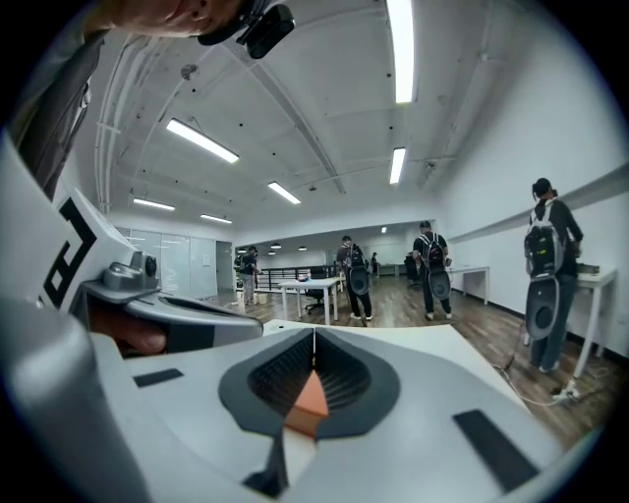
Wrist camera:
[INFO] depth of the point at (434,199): 347.3 cm.
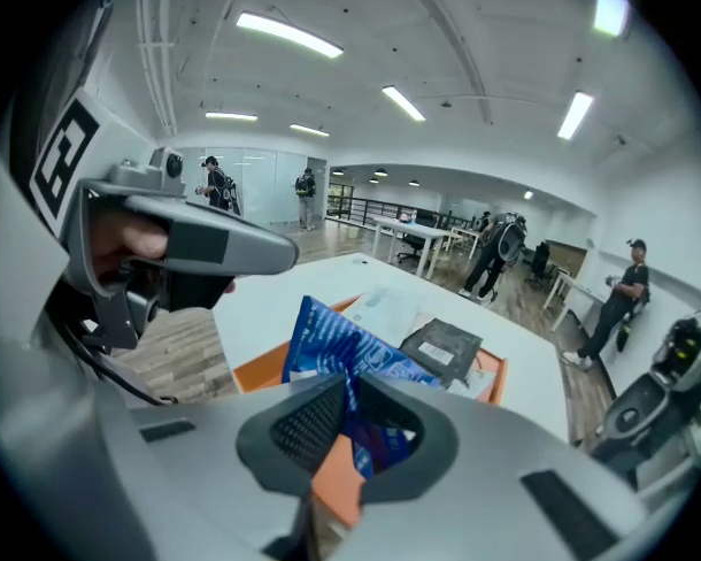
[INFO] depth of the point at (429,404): 6.1 cm.
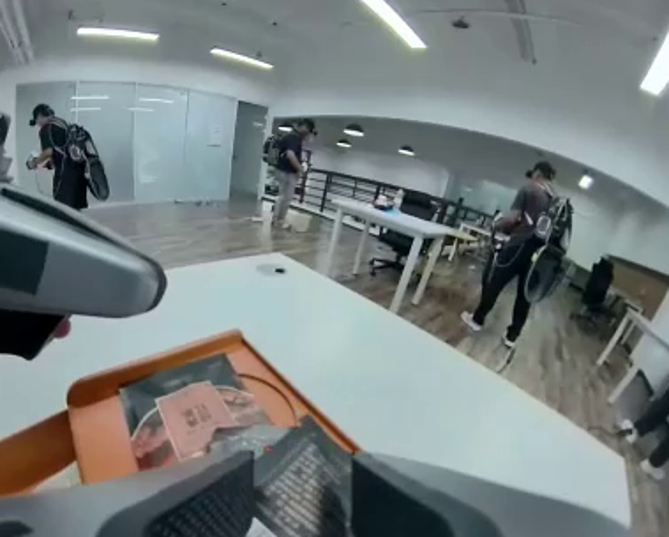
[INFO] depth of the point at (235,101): 503.2 cm.
